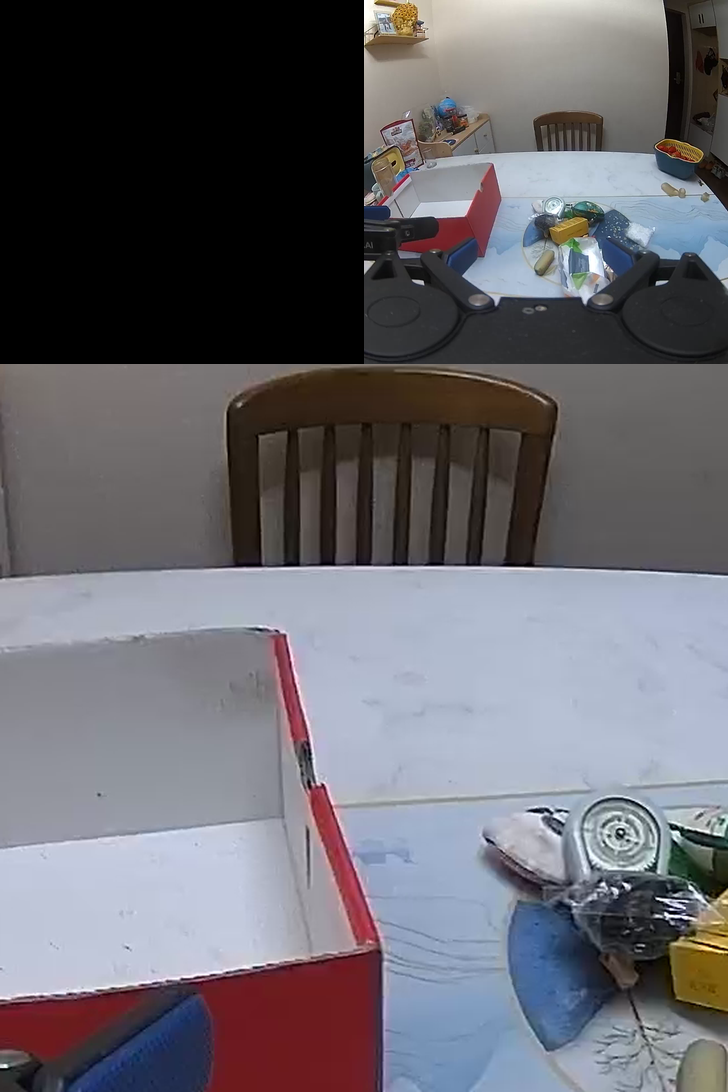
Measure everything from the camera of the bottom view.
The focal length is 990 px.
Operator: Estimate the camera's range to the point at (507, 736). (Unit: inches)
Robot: around 23.2 inches
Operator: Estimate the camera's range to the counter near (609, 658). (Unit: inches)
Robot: around 26.7 inches
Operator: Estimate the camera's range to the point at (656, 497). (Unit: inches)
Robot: around 58.6 inches
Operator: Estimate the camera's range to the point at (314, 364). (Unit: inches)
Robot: around 51.8 inches
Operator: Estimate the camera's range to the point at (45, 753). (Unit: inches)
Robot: around 18.4 inches
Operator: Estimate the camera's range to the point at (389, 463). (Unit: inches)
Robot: around 54.3 inches
